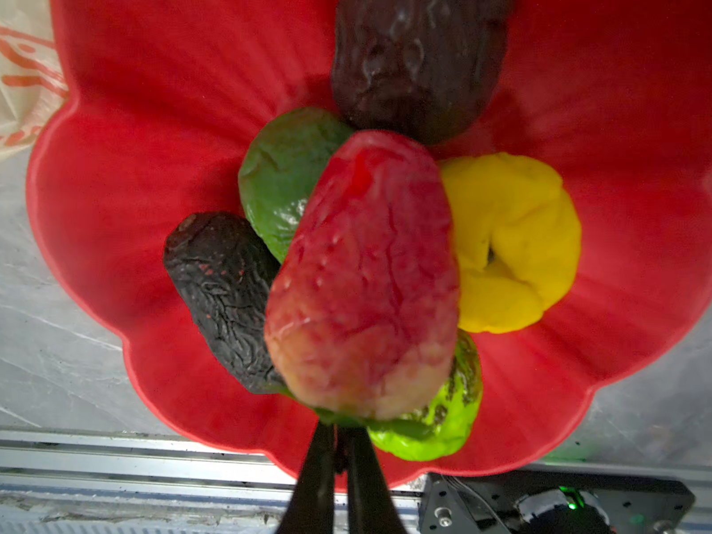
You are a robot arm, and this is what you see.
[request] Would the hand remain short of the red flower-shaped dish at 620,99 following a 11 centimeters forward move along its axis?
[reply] no
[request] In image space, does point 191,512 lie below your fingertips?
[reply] yes
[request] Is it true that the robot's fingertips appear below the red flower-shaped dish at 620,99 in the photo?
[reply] yes
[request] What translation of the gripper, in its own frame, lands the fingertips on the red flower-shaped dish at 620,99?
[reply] 10.3 centimeters to the right / 8.9 centimeters up / 5.9 centimeters forward
